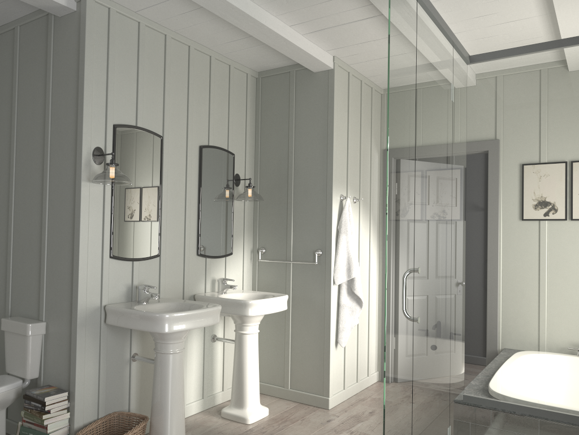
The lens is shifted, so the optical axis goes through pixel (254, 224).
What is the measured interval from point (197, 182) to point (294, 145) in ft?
3.06

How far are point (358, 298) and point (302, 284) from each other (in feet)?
1.53

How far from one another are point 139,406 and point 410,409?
2141 millimetres

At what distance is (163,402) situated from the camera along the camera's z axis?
299cm

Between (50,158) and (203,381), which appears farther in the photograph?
(203,381)

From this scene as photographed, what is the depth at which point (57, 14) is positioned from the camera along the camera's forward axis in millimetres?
3094

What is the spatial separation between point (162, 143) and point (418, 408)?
243 centimetres

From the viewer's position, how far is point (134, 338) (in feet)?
10.7

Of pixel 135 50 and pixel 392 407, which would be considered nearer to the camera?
pixel 392 407

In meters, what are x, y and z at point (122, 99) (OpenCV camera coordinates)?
(-0.84, -0.80, 3.20)

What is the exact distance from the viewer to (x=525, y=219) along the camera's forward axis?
5.00ft

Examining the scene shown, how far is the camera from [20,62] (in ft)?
11.1

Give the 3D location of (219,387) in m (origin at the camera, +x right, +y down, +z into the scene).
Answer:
(-0.28, 1.29, 3.99)

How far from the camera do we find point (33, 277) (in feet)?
10.5

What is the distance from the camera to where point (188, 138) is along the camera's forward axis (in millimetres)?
3680

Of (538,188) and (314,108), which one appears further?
(314,108)

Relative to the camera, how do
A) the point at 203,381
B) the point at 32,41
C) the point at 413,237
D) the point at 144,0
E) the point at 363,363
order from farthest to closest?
1. the point at 363,363
2. the point at 203,381
3. the point at 32,41
4. the point at 144,0
5. the point at 413,237

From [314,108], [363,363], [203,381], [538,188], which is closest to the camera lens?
[538,188]

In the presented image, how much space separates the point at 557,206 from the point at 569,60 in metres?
0.43

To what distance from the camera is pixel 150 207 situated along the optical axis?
3364 millimetres

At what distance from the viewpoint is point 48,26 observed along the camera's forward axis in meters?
3.19

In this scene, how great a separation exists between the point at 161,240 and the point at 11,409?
58.6 inches

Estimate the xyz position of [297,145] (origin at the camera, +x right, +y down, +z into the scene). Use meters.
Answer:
(0.36, -0.66, 4.16)
